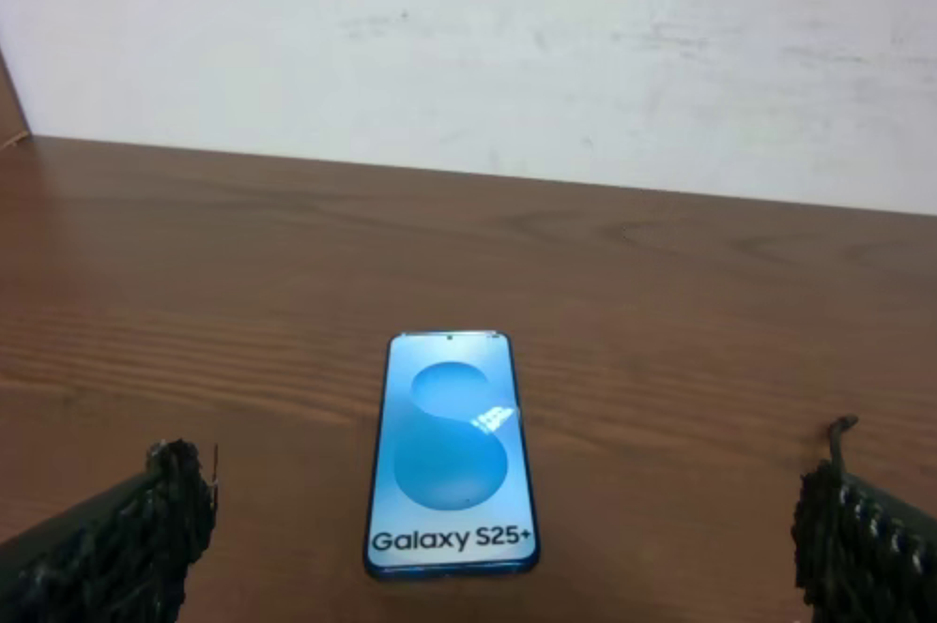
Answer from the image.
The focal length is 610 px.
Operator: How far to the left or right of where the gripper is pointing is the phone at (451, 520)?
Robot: left: 23 mm
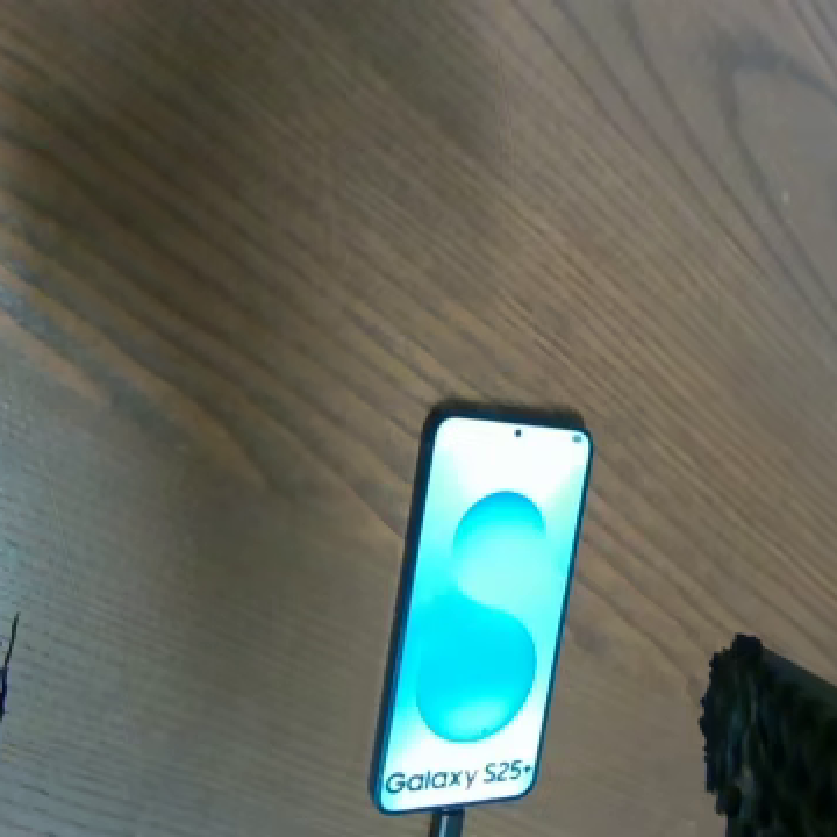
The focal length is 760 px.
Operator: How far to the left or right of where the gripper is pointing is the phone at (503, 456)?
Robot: right: 58 mm
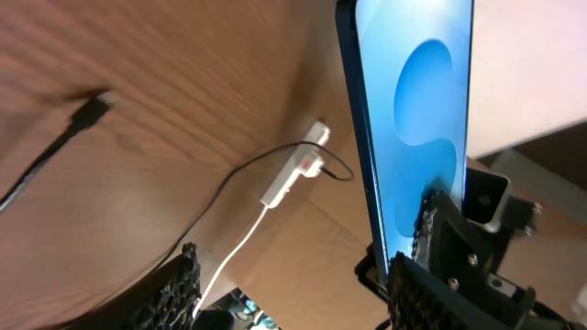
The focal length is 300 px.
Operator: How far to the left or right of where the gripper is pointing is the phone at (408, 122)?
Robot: right: 46 mm
